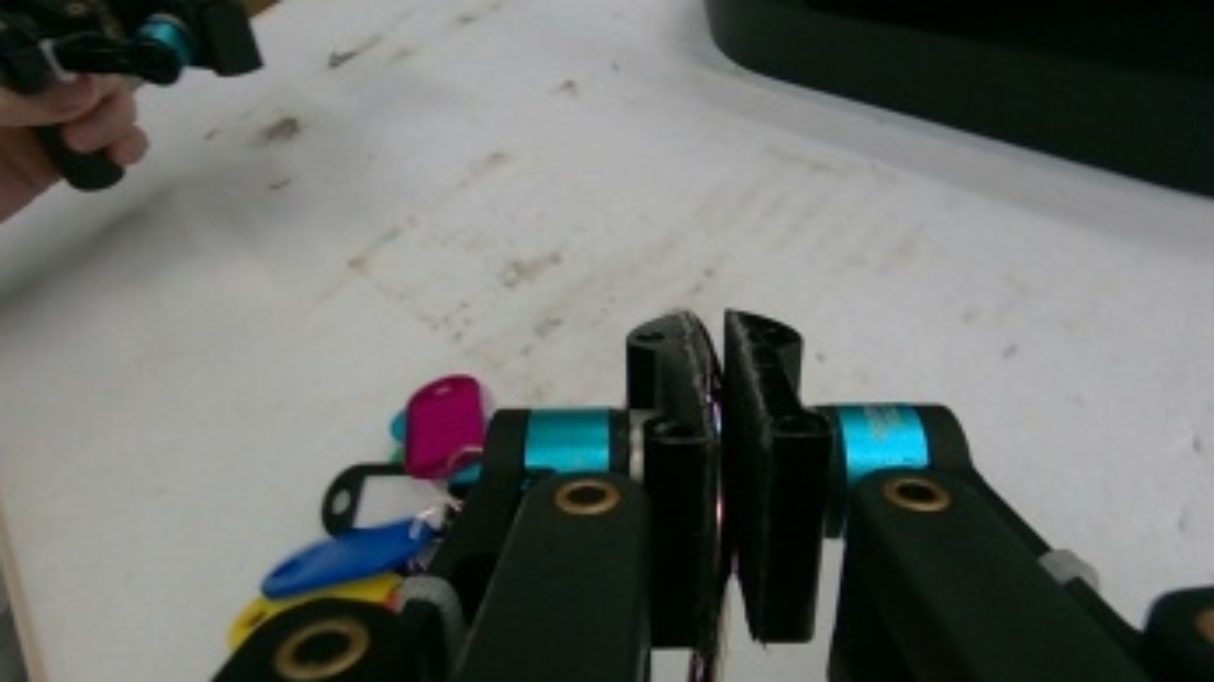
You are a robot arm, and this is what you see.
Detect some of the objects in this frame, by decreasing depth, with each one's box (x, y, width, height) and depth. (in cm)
- colorful plastic key tag: [402, 374, 84, 105]; 20.1 cm
- colorful plastic key tag: [262, 518, 175, 80]; 18.0 cm
- colorful plastic key tag: [227, 574, 175, 77]; 17.8 cm

